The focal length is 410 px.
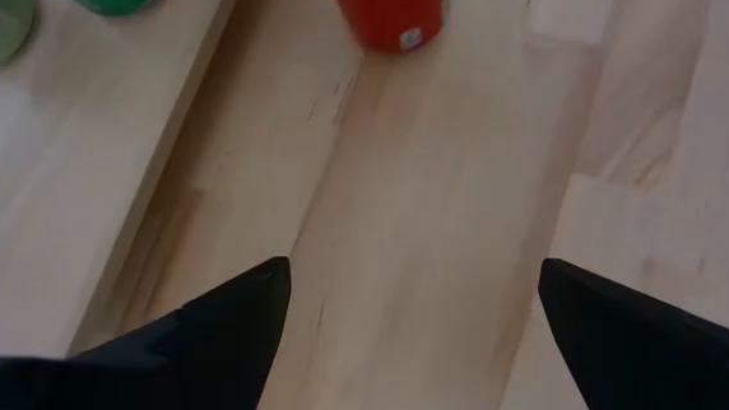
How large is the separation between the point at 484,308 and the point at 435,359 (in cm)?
3.8

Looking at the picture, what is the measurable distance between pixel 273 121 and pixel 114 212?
103mm

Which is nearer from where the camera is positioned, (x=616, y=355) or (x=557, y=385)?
(x=616, y=355)

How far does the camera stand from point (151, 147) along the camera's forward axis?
22.8cm

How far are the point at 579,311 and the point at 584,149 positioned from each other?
166 mm

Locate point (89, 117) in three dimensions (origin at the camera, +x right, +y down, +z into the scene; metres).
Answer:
(-0.155, -0.049, 0.238)

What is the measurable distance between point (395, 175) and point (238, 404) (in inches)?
7.05

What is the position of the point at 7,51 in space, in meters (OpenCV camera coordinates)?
(-0.213, -0.092, 0.254)

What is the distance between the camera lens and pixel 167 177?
0.897 ft

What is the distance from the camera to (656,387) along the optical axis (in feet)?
0.217

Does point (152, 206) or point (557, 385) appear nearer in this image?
point (557, 385)

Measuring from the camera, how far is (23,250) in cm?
22.9

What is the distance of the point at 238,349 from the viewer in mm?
77

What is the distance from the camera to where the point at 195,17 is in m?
0.237

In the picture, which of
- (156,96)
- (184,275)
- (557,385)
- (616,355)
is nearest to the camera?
(616,355)

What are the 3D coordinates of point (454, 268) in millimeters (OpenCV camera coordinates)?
(50, 35, 227)

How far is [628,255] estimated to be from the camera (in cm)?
21.0

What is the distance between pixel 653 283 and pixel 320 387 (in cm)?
18.6

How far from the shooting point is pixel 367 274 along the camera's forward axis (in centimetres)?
23.6

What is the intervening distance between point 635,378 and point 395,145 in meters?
0.190

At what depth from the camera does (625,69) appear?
0.227m

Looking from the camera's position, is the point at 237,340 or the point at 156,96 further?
the point at 156,96

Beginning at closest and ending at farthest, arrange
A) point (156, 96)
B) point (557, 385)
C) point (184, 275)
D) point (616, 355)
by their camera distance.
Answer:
point (616, 355), point (557, 385), point (156, 96), point (184, 275)
